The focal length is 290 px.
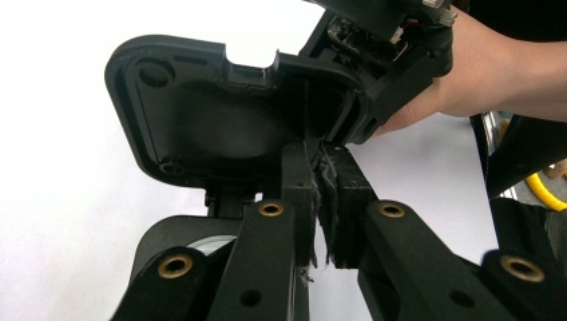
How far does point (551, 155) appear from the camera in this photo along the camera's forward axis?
35.6 centimetres

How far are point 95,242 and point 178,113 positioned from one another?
15.2cm

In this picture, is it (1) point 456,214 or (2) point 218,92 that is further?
(1) point 456,214

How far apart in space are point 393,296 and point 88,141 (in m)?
0.236

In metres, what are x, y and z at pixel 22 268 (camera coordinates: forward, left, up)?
(0.175, 0.159, -0.065)

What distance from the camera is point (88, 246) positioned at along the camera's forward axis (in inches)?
7.39

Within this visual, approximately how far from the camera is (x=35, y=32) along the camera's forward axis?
0.255 meters

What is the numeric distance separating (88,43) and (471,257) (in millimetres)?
384

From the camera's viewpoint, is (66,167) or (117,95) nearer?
(117,95)

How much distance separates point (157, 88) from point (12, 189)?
0.624 feet

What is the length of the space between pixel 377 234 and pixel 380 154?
0.217 meters

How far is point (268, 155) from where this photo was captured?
0.097 m

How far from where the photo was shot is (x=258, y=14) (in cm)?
32.7

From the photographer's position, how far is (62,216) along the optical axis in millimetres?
193

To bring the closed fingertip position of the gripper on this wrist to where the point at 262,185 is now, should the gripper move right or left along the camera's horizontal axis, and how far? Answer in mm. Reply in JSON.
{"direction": "left", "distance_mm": 18}

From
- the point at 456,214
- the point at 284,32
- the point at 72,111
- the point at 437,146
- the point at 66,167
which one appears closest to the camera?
the point at 66,167

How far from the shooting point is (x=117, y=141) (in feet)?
0.737

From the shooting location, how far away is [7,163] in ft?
0.658

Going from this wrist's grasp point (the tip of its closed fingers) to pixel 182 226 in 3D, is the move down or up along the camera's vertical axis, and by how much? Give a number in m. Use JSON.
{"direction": "down", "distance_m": 0.023}

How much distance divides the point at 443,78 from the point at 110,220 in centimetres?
22.8

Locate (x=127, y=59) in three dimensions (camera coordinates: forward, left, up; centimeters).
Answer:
(7.1, 3.8, 2.5)

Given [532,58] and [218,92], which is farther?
[532,58]

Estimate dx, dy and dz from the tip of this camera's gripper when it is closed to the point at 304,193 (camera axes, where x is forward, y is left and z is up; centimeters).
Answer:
(-3.2, 0.4, -0.7)

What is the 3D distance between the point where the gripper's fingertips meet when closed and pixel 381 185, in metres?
0.165

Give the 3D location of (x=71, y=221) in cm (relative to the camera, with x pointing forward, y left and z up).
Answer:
(19.2, 14.2, -4.1)

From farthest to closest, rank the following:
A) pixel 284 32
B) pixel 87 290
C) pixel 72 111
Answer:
1. pixel 284 32
2. pixel 72 111
3. pixel 87 290

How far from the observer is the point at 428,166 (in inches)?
10.89
